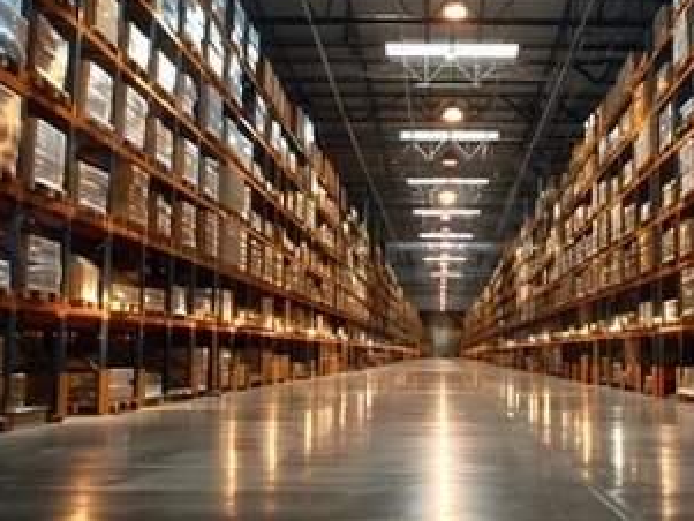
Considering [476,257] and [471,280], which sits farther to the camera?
[471,280]

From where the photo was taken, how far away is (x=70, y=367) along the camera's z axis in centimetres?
1041

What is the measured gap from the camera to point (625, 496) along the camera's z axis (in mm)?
3979

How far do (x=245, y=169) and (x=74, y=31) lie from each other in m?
7.18

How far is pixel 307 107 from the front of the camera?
2495cm

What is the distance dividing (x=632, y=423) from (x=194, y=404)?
5924mm

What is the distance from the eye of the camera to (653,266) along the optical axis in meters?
14.3

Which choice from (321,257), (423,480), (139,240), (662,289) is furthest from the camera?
(321,257)

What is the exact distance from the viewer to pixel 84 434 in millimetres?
7524

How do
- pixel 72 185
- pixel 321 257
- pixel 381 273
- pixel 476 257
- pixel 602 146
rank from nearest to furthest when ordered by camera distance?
pixel 72 185 → pixel 602 146 → pixel 321 257 → pixel 381 273 → pixel 476 257

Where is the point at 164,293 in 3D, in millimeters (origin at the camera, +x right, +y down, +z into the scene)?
(-2500, 462, 12217)

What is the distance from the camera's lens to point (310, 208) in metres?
23.0

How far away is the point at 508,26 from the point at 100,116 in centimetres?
1099

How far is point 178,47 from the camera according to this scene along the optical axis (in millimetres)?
12234

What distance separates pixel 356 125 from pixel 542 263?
7705 mm

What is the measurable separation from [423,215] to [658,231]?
1025 inches

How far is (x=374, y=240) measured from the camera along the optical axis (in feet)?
137

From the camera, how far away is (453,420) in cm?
854

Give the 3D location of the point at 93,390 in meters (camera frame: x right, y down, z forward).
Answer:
(-2.83, 1.47, 10.04)

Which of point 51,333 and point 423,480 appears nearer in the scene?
point 423,480

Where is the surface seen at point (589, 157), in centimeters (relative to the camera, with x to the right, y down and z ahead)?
(595, -252, 2025)

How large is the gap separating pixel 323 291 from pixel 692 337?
506 inches

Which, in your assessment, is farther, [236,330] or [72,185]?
[236,330]
